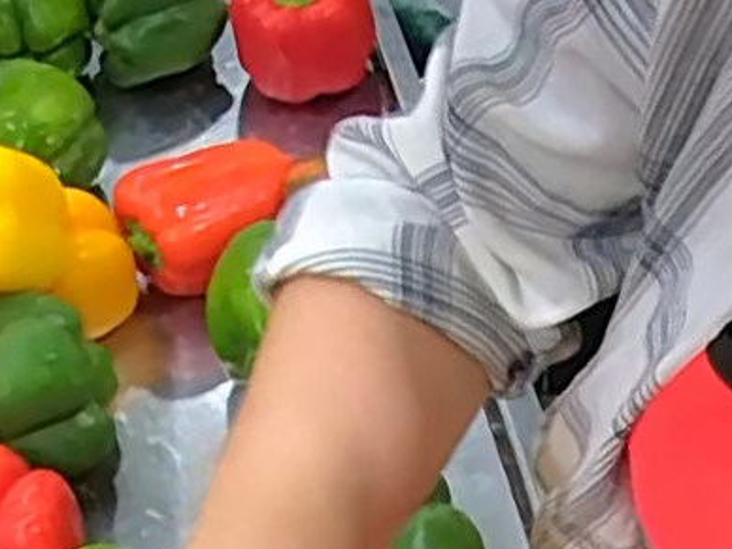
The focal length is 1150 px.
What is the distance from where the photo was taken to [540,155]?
317mm

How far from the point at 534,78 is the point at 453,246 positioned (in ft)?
0.189

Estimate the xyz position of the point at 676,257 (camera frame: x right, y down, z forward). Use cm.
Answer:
(7.8, -0.4, 29.2)

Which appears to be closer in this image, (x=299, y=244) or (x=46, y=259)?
(x=299, y=244)

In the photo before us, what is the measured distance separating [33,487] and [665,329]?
1.089 feet

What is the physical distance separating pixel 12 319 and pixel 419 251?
0.303 metres

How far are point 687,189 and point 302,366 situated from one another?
4.52 inches

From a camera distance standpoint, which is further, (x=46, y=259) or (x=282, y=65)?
(x=282, y=65)

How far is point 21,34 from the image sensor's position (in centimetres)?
79.7

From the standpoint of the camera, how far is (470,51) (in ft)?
1.091

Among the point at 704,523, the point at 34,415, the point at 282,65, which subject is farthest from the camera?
the point at 282,65

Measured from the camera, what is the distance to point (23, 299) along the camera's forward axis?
59.5cm

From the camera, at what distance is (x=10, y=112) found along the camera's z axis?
705 mm

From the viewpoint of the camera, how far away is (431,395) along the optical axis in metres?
0.335

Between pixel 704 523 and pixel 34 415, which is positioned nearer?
pixel 704 523

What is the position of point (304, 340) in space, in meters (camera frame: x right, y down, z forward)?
(-0.018, 0.019, 0.333)

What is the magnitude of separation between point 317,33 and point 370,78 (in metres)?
0.061

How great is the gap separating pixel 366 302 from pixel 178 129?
0.523 metres

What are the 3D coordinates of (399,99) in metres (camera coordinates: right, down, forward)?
(0.023, -0.128, 0.849)

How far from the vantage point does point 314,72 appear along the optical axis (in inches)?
31.86

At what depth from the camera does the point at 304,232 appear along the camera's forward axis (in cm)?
35.6

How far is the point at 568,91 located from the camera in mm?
307

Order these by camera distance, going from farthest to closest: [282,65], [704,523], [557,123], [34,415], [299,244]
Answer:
[282,65], [34,415], [299,244], [557,123], [704,523]
